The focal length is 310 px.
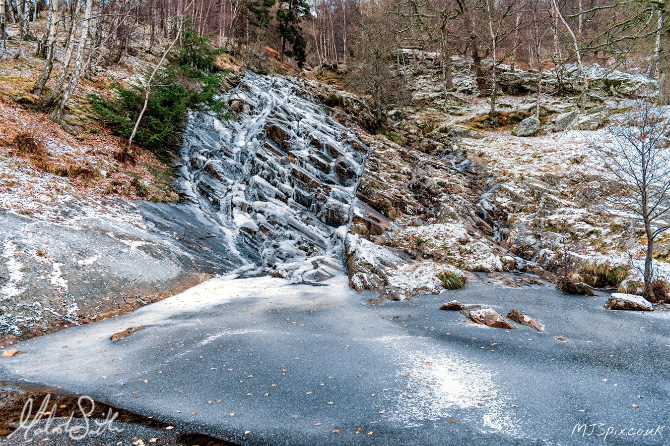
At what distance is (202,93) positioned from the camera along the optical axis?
16.0 metres

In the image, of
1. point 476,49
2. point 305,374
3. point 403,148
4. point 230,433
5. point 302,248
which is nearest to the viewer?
point 230,433

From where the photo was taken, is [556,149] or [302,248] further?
[556,149]

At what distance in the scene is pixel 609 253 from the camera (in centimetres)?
1036

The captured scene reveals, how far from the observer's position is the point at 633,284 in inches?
332

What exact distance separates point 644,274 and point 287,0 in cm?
4143

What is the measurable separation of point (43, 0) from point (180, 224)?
3243 cm

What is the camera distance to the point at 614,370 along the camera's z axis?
477 cm

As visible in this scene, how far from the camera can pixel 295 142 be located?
1958 centimetres

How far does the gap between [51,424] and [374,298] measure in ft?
24.1

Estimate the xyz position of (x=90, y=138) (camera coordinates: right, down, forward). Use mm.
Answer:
(-10409, -3625, 13281)

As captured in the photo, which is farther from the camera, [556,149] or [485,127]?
[485,127]

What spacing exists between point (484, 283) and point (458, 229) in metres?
3.56

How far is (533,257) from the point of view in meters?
12.4

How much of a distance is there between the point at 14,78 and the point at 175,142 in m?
6.70

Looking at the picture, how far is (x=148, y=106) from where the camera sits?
14.9 m

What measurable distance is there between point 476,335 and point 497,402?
2.46 meters

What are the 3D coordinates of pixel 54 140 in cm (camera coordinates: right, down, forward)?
(-1052, -308, 1171)

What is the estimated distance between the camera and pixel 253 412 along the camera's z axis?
13.2 feet

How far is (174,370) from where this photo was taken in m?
5.10

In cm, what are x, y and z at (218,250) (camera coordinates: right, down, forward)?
(-456, 109, 1216)

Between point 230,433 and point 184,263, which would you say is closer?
point 230,433

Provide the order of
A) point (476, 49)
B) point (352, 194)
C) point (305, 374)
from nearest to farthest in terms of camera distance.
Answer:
1. point (305, 374)
2. point (352, 194)
3. point (476, 49)
